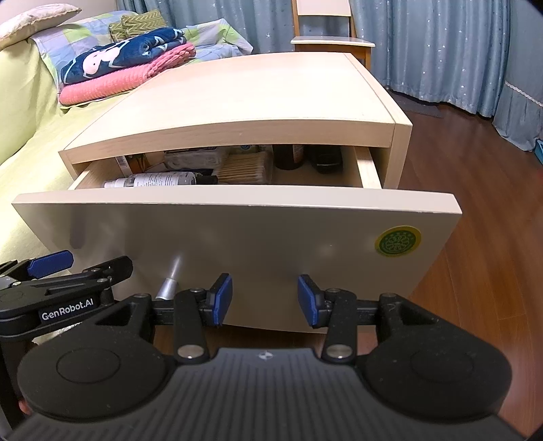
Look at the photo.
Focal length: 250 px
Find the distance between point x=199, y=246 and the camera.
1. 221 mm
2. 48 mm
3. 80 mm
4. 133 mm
4

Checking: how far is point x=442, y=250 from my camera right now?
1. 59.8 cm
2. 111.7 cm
1

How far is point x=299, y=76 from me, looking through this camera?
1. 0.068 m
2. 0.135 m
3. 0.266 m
3

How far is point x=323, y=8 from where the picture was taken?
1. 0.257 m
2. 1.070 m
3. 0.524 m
2

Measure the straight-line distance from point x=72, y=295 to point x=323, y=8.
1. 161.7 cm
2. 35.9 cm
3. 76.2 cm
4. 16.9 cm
1

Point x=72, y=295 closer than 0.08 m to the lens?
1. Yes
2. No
2

